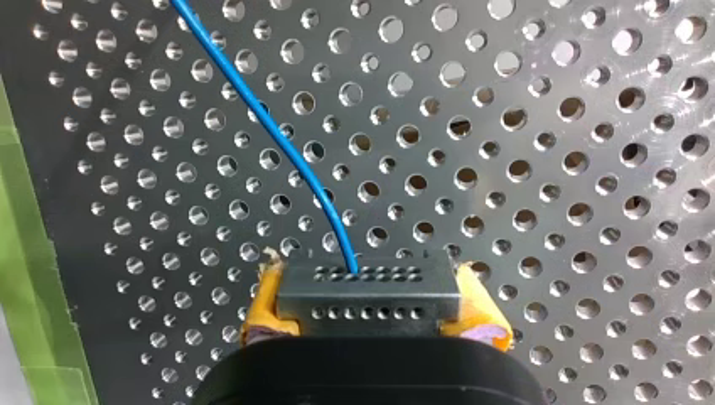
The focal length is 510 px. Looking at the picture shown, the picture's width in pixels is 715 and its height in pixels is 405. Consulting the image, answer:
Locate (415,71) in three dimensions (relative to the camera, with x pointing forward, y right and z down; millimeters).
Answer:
(194, 21, -55)

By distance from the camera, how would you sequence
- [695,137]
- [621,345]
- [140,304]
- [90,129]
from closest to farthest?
[695,137]
[621,345]
[90,129]
[140,304]

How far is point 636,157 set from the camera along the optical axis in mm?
191

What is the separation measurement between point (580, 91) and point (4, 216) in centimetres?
26.9

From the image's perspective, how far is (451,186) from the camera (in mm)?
204

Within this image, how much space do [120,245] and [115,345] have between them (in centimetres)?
5.6

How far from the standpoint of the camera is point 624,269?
20.0 centimetres

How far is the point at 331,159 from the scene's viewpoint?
0.211m

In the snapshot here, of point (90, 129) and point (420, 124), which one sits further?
point (90, 129)

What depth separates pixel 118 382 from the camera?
26.8 centimetres

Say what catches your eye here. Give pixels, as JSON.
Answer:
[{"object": "blue cable", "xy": [263, 118]}, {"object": "grey connector", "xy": [366, 292]}]

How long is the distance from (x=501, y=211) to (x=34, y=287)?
0.769ft

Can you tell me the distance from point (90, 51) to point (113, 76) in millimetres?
14

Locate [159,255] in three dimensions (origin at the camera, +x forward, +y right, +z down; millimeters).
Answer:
(241, -95, 18)

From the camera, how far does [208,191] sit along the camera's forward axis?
0.745ft

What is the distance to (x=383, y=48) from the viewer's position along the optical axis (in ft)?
0.637

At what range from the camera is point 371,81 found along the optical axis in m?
0.199

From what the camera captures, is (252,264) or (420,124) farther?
(252,264)
